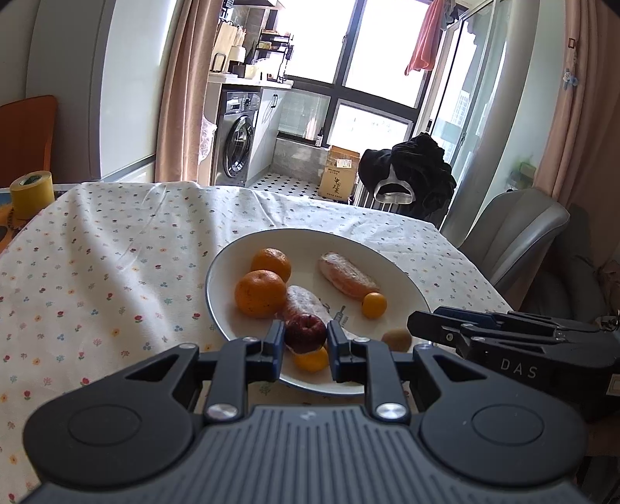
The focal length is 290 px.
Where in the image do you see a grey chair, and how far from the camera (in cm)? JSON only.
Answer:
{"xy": [515, 232], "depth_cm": 94.0}

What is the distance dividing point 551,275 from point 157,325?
1533 mm

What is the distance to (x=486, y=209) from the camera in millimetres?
1125

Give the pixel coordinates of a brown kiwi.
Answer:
(395,340)

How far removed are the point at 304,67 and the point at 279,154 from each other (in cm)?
94.9

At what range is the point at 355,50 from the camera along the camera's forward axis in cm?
216.3

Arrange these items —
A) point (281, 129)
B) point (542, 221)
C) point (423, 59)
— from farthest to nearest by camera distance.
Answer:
point (281, 129) → point (423, 59) → point (542, 221)

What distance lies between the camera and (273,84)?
195.4cm

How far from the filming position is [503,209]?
3.434ft

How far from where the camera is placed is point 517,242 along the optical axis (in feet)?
2.80

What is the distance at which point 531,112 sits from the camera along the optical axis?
0.88m

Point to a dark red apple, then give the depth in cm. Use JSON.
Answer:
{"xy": [304, 334], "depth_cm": 13.4}

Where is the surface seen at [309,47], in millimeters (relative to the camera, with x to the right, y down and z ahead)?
(26, -2057, 2258)

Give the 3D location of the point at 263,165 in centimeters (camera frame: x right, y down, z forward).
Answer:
(-40.3, -87.2, 258.7)

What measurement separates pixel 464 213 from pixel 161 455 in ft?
4.72

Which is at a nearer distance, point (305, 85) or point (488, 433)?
point (488, 433)

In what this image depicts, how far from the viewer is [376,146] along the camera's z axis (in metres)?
2.68

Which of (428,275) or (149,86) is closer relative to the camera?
(428,275)

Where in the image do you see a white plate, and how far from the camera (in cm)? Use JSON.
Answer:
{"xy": [310, 244], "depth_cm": 32.9}

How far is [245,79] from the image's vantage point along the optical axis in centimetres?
149.3

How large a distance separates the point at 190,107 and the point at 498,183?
1.43 m
